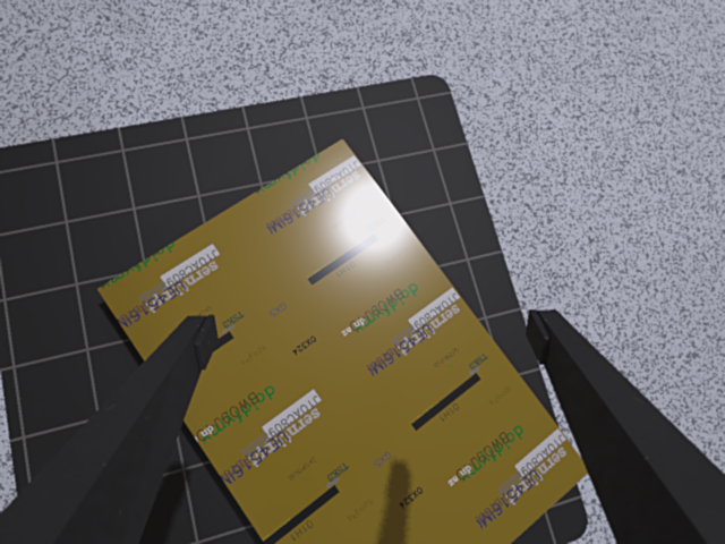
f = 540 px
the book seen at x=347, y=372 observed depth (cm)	27.9
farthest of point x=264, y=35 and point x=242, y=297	point x=264, y=35
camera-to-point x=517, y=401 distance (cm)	28.7
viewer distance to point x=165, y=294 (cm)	27.7
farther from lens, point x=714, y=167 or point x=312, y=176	point x=714, y=167
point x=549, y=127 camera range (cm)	34.5
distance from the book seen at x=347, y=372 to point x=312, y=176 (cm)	10.9
